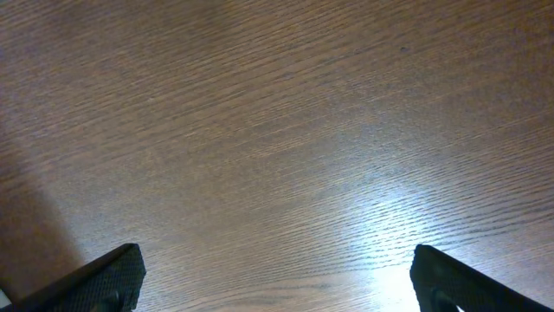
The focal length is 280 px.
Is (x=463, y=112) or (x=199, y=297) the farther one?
(x=199, y=297)

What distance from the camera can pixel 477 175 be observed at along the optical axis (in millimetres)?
219

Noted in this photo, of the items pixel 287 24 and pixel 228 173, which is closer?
pixel 287 24

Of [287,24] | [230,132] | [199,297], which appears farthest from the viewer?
[199,297]

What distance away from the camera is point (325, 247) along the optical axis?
9.33 inches

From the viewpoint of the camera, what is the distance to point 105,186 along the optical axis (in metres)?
0.22

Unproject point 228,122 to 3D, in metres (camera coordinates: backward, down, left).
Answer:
(-0.206, -0.024, 0.033)

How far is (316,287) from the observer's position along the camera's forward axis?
0.815ft

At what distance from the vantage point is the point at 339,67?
19.6 cm

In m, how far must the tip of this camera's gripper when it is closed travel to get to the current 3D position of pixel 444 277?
0.05

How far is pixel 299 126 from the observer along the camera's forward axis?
20.8 centimetres

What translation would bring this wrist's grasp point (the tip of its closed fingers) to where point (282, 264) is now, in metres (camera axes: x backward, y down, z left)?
(-0.147, 0.060, -0.007)

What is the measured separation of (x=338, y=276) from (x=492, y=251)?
0.13 m

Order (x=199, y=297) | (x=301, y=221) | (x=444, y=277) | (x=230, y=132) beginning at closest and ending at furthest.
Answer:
(x=444, y=277) → (x=230, y=132) → (x=301, y=221) → (x=199, y=297)

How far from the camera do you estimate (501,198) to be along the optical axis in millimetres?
225

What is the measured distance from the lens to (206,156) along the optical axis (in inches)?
8.41

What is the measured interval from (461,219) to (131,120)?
0.896 ft

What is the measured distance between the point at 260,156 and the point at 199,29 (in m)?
0.10

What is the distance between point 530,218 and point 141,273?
291 mm

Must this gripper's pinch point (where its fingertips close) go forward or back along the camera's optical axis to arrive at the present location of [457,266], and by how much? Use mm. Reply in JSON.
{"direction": "back", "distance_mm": 21}

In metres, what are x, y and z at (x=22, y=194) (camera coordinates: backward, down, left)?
(-0.221, 0.032, 0.200)

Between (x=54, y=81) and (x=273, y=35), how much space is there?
0.16 metres

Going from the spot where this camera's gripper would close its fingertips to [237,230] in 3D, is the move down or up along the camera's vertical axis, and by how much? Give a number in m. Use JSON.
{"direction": "down", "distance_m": 0.028}

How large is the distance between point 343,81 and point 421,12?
6.8 centimetres

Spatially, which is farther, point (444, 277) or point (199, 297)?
point (199, 297)

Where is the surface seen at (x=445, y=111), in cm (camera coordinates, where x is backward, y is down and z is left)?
(-20.5, -3.2, -12.6)

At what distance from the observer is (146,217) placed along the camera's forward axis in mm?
228
